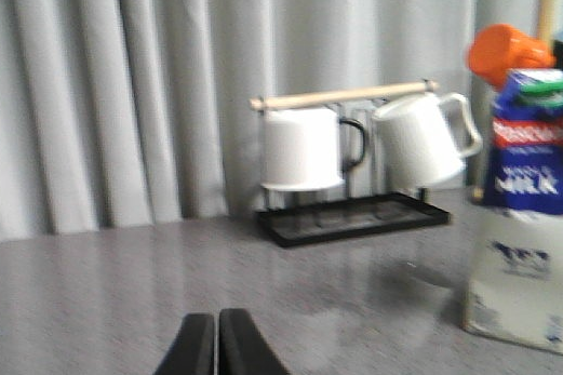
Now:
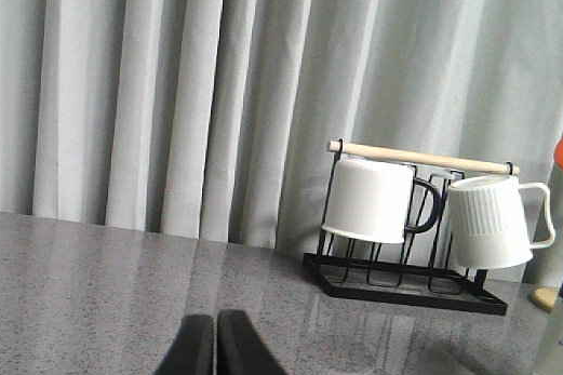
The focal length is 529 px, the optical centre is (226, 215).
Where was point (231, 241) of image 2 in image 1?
[184, 218]
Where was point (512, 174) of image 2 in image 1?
[430, 90]
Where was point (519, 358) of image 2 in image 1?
[466, 263]
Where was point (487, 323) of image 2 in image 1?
[436, 235]
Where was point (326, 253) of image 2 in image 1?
[275, 207]
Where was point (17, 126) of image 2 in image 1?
out of view
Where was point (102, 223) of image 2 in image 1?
[51, 232]
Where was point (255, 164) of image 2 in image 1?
[188, 138]
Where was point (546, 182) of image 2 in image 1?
[463, 88]
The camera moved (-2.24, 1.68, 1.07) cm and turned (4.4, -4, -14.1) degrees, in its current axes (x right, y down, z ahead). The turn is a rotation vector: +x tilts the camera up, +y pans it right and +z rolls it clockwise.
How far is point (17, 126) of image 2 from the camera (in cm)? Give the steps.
Same point in image 1: out of view, so can't triangulate
Depth ≈ 78.3 cm
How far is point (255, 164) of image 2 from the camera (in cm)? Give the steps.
Same point in image 1: (188, 138)
Lens distortion: small
Without the rotation = (188, 138) rotated by (-4.4, 4, 14.1) degrees = (240, 176)
Parallax in x = 240 − 255 = -15 px
Pixels from centre = 240 − 226 = 14 px
Depth = (focal length × move right − pixels from centre × move ahead) ÷ parallax = (529 × (-2.24) − 14 × 1.07) ÷ (-15) = (-1184.96 − 14.98) ÷ (-15) = -1199.94 ÷ (-15) = 80.0 cm
